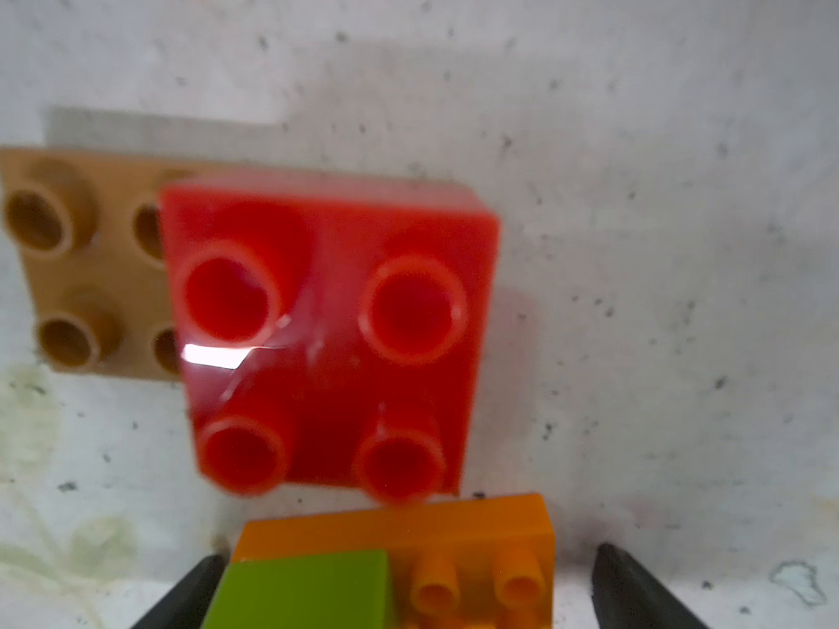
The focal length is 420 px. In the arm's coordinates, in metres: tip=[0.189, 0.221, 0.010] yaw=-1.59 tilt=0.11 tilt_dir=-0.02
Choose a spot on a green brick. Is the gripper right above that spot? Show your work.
Green brick: at (295, 608)
Where the gripper would land: (411, 576)
Offset right in the image: about -0.019 m
Offset up in the image: about 0.017 m, ignoring height (the point only appears below the landing spot because of the viewpoint)
Image right, in the arm's axes = (cos(yaw), sin(yaw)) = (cos(-1.59), sin(-1.59)) = (-0.019, -1.000)
Image up, in the arm's axes = (-sin(yaw), cos(yaw)) = (1.000, -0.019)
Move = offset right * image right + offset up * image up = -0.019 * (-0.019, -1.000) + 0.017 * (1.000, -0.019) = (0.017, 0.019) m
Goal = tip + move = (0.189, 0.221) + (0.017, 0.019) = (0.206, 0.240) m
Length of the move = sqrt(0.017^2 + 0.019^2) = 0.025 m
Lined up (within 0.02 m)? 0.025 >= 0.02, so no
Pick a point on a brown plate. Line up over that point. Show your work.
Brown plate: at (73, 262)
Where the gripper would land: (411, 576)
Offset right in the image: about -0.047 m
Offset up in the image: about 0.069 m
Image right, in the arm's axes = (cos(yaw), sin(yaw)) = (cos(-1.59), sin(-1.59)) = (-0.019, -1.000)
Image up, in the arm's axes = (-sin(yaw), cos(yaw)) = (1.000, -0.019)
Move = offset right * image right + offset up * image up = -0.047 * (-0.019, -1.000) + 0.069 * (1.000, -0.019) = (0.070, 0.046) m
Goal = tip + move = (0.189, 0.221) + (0.070, 0.046) = (0.259, 0.267) m
Length of the move = sqrt(0.070^2 + 0.046^2) = 0.084 m
Lined up before moving (within 0.02 m)? 0.084 >= 0.02, so no
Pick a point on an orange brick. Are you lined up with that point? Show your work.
Orange brick: at (463, 527)
Where the gripper would land: (411, 576)
Offset right in the image: about 0.011 m
Offset up in the image: about 0.020 m
Image right, in the arm's axes = (cos(yaw), sin(yaw)) = (cos(-1.59), sin(-1.59)) = (-0.019, -1.000)
Image up, in the arm's axes = (-sin(yaw), cos(yaw)) = (1.000, -0.019)
Move = offset right * image right + offset up * image up = 0.011 * (-0.019, -1.000) + 0.020 * (1.000, -0.019) = (0.020, -0.011) m
Goal = tip + move = (0.189, 0.221) + (0.020, -0.011) = (0.209, 0.210) m
Length of the move = sqrt(0.020^2 + (-0.011)^2) = 0.023 m
Lined up (within 0.02 m)? 0.023 >= 0.02, so no
